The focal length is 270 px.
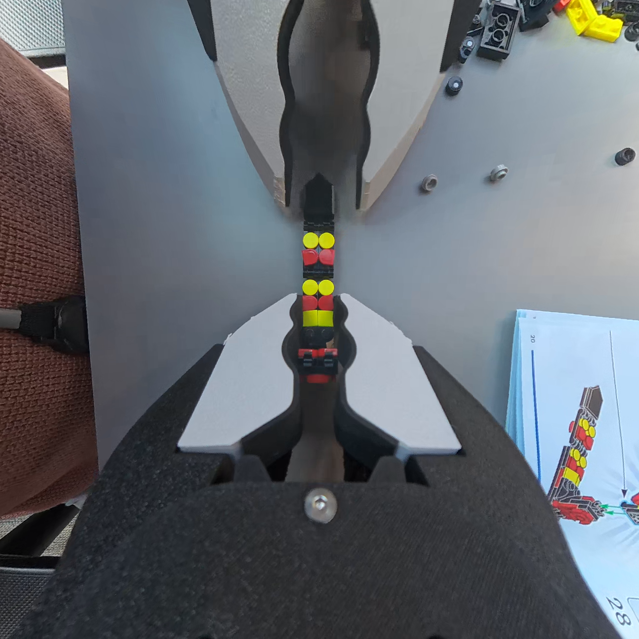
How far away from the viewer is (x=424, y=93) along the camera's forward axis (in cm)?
9.4

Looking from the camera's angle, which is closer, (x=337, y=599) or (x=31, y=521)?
(x=337, y=599)

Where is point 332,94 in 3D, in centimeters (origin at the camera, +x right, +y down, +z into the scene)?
(0.7, -12.1, 14.4)

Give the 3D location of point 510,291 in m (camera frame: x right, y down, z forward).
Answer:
(0.103, -0.015, 0.145)

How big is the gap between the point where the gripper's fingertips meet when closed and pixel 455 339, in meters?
0.077

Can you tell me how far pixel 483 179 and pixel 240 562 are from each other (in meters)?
0.183

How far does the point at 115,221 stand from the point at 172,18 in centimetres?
11.3

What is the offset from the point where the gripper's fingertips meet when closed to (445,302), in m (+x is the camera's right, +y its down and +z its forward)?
(0.069, 0.001, 0.002)

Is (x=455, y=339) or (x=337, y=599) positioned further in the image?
(x=455, y=339)

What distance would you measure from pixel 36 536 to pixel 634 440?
547 millimetres

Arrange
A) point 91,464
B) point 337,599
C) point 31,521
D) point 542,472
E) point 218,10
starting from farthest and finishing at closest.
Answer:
point 31,521 → point 91,464 → point 542,472 → point 218,10 → point 337,599

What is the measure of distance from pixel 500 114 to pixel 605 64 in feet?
0.201

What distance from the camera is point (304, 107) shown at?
0.145 meters

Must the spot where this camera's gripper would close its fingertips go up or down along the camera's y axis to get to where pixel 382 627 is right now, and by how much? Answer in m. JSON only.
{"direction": "down", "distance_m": 0.053}

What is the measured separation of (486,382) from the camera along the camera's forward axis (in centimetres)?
14.5

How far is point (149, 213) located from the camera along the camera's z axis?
145 millimetres

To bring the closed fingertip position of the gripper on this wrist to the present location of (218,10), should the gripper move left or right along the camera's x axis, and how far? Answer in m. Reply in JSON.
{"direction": "left", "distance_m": 0.031}

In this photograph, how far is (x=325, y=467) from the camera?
14.6 cm

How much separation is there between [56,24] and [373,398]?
16.48 inches

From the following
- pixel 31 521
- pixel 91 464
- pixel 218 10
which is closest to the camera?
pixel 218 10

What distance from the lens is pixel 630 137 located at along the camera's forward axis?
14.4cm

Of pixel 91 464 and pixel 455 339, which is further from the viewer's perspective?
pixel 91 464

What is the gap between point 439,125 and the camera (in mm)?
144

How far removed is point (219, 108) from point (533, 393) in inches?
8.69

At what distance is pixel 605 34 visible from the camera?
0.140 m

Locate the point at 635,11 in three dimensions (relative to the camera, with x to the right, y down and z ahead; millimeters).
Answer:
(164, -160, 139)

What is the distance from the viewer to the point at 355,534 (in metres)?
0.046
